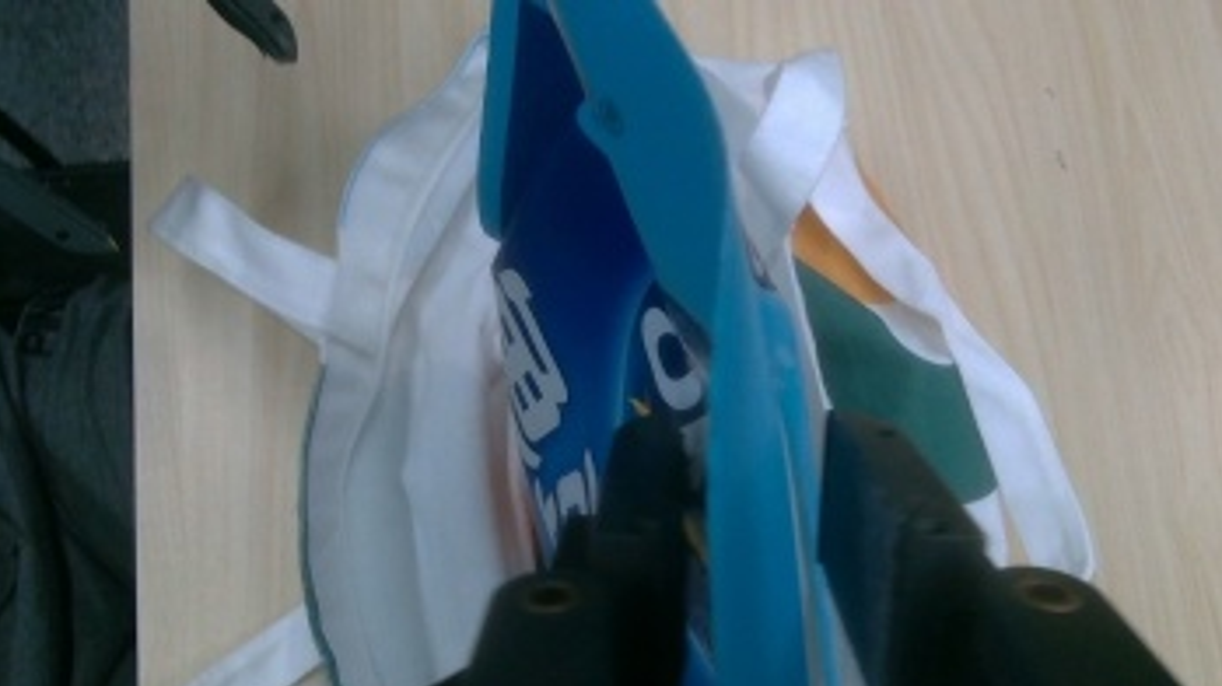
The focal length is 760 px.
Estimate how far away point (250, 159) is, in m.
0.31
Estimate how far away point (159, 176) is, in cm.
30.2
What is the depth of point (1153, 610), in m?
0.31
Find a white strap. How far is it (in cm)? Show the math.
Pixel: (264, 264)
Opposite edges: (235, 285), (270, 232)
Apparent span = √((270 − 235)² + (285 − 232)²) = 64 px
True span ≈ 2.0 cm
Depth = focal length × true span / apparent span = 760 × 2.0 / 64 = 23.8 cm
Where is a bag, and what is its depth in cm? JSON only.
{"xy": [418, 435], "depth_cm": 25.6}
